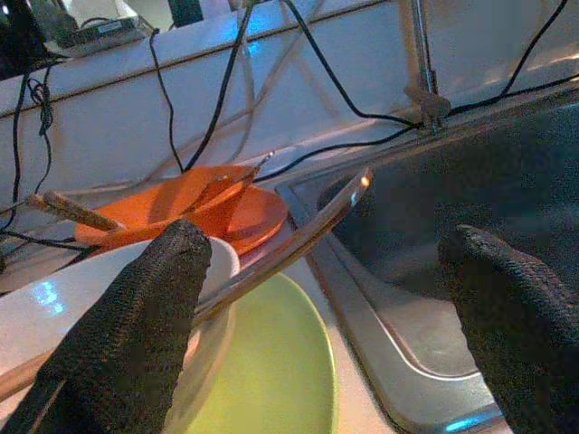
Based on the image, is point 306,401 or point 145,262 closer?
point 145,262

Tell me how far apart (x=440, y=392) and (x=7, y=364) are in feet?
0.639

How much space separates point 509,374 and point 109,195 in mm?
542

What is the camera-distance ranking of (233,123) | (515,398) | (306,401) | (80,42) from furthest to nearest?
1. (233,123)
2. (80,42)
3. (306,401)
4. (515,398)

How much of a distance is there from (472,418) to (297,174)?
41.9cm

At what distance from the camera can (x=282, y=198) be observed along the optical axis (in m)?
0.447

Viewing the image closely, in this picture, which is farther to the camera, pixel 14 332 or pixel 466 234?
pixel 14 332

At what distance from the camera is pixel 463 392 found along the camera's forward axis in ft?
0.483

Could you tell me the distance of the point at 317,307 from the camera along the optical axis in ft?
0.752

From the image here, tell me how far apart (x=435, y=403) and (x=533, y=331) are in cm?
10.0

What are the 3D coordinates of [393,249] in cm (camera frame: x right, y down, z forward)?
(13.9, 4.3, 50.6)

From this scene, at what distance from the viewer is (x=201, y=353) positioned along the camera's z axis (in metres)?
0.128

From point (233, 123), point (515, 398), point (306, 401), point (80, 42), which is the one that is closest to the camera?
point (515, 398)

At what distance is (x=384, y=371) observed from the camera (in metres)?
0.168

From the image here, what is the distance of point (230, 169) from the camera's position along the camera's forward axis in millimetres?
423

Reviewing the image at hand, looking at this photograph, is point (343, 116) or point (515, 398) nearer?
point (515, 398)

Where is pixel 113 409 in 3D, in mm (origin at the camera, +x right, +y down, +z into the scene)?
(-28, 30, 57)

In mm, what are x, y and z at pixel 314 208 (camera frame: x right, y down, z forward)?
(23, -11, 404)

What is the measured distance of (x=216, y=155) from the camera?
1.744 feet

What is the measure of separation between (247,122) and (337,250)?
297mm

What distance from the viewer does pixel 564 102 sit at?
49.2cm

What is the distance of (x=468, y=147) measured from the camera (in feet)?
1.628

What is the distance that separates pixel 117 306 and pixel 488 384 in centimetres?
7.8
